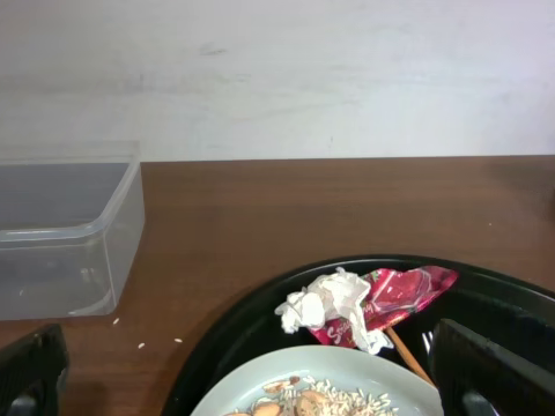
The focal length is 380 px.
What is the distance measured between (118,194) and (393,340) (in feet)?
0.821

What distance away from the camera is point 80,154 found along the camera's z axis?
40.9cm

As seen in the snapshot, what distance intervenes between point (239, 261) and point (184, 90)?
0.307 m

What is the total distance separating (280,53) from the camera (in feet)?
1.794

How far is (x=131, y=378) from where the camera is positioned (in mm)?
266

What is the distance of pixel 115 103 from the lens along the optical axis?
1.836 ft

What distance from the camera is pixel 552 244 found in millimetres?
433

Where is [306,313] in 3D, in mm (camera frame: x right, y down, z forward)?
(22, 81, 291)

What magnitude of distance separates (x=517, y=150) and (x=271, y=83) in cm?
43.1

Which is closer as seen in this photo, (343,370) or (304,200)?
(343,370)

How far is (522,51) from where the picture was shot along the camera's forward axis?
57.8 cm

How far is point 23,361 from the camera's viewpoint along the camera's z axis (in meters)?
0.075

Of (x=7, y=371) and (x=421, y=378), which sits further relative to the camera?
(x=421, y=378)

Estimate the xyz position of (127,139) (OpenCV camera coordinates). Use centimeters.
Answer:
(-24.2, -11.1, 58.9)

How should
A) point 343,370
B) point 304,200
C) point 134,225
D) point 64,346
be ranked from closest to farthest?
point 64,346
point 343,370
point 134,225
point 304,200

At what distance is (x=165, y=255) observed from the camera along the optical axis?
15.47 inches

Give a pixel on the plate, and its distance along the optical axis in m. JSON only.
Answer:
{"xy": [227, 392], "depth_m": 0.240}

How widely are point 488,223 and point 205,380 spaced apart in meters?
0.381
